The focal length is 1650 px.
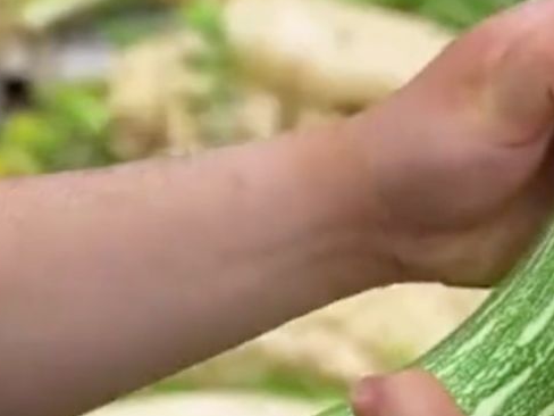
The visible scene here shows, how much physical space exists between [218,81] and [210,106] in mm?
23

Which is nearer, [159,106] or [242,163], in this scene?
[242,163]

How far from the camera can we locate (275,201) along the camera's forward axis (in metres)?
0.76

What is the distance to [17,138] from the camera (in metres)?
1.28

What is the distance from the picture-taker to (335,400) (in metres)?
1.12

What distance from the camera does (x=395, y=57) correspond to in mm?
1209

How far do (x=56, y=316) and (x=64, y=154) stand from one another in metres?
0.55

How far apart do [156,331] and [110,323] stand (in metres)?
0.02

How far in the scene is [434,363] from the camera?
2.18 feet

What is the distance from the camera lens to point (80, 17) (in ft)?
4.56

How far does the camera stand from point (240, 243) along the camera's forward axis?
2.48 feet

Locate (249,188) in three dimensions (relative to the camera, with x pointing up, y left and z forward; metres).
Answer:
(0.01, 0.01, 0.76)

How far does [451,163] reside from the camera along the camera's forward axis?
719 millimetres

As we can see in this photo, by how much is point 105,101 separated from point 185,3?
0.12 meters

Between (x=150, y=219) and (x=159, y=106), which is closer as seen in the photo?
(x=150, y=219)

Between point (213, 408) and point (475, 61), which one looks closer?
point (475, 61)

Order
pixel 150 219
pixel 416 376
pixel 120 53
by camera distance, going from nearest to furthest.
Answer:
1. pixel 416 376
2. pixel 150 219
3. pixel 120 53

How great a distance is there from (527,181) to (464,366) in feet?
0.35

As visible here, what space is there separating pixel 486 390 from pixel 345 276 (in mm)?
152

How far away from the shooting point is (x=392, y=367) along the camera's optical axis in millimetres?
1121

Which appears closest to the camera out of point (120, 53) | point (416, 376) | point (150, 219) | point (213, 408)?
point (416, 376)

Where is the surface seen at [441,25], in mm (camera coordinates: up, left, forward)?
(139, -125, 1263)

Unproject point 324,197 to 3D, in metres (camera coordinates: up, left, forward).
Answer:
(0.00, -0.02, 0.76)
